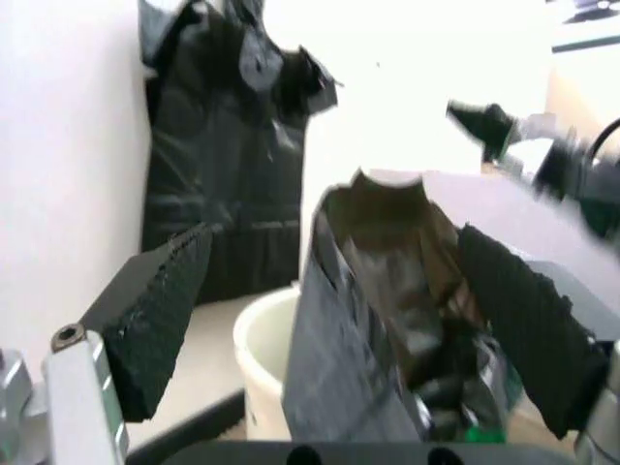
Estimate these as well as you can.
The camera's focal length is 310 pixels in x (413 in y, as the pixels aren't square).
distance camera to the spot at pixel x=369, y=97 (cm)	92.4
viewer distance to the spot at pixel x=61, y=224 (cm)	38.4
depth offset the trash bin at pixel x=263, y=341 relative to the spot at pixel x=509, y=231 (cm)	-34.3
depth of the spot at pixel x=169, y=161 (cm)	44.2
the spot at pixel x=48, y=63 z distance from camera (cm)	36.2
